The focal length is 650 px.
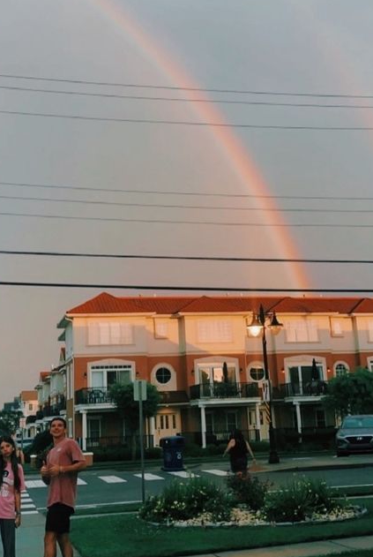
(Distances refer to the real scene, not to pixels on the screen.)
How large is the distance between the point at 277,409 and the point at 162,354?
384 inches

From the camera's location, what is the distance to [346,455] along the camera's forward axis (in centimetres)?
2785

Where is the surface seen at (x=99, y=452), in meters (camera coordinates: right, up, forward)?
(-5.23, -10.42, 38.76)

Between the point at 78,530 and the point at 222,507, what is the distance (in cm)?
246

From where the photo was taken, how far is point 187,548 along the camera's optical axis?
8549mm

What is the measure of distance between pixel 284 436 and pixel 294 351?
10.3 m

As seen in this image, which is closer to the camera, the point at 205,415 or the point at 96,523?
the point at 96,523

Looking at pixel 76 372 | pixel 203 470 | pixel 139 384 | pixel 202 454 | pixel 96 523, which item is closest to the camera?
pixel 96 523

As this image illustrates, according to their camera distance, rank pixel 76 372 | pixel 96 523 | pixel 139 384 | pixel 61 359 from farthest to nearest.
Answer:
1. pixel 61 359
2. pixel 76 372
3. pixel 139 384
4. pixel 96 523

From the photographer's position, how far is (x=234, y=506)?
37.8ft

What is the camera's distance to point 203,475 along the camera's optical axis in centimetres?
2236

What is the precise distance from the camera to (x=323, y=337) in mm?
50588

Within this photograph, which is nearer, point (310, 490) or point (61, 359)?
point (310, 490)

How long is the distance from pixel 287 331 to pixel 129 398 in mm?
15350

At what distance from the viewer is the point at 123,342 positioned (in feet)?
156

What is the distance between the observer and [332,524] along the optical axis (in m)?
10.00

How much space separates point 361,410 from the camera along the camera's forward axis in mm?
41649

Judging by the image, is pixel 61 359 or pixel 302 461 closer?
pixel 302 461

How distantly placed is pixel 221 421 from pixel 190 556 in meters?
41.0

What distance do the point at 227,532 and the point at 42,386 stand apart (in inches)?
2818

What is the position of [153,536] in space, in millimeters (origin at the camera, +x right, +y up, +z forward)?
(-490, -3868, 9697)

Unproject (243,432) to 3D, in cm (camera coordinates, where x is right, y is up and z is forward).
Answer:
(419, -1123, 4740)

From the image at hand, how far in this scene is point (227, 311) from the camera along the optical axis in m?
49.2
